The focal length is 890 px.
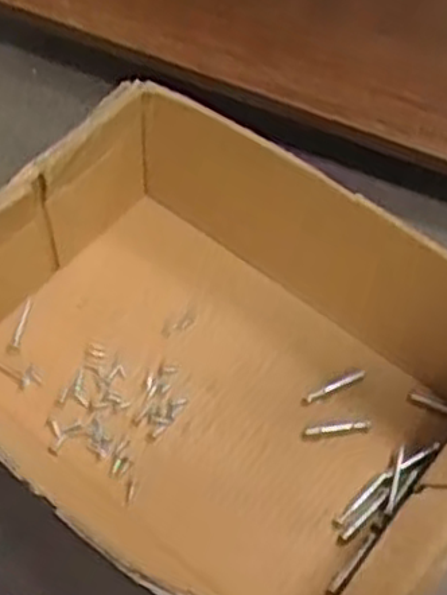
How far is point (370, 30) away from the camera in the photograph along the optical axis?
21.48 inches

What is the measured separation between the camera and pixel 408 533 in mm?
363

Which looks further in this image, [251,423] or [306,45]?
[306,45]

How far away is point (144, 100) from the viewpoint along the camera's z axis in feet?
1.546

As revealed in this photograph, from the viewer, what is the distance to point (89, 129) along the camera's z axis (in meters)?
0.445

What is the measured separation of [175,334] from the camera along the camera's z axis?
1.585ft

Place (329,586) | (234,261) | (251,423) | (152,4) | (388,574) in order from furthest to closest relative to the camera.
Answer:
(152,4) → (234,261) → (251,423) → (329,586) → (388,574)

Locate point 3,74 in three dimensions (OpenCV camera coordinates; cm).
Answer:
(-15.1, -15.3, 60.9)

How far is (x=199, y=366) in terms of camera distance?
1.557 ft

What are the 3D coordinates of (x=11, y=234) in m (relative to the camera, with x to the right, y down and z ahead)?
(-0.103, -0.031, 0.440)

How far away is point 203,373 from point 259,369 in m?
0.030

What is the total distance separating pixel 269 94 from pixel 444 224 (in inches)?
5.34

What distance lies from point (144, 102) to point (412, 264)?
0.166m

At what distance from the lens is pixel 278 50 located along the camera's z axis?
55.4 centimetres

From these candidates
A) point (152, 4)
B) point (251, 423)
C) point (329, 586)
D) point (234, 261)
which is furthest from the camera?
point (152, 4)

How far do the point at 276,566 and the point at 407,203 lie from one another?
0.244 m

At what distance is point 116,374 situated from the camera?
0.473m

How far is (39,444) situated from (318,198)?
18.5 centimetres

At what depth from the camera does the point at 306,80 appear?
54.3 cm

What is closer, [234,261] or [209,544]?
[209,544]

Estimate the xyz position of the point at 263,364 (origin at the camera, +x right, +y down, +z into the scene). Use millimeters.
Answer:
(22, 36, 479)

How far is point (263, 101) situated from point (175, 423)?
0.696ft

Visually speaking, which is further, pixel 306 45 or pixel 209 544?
pixel 306 45
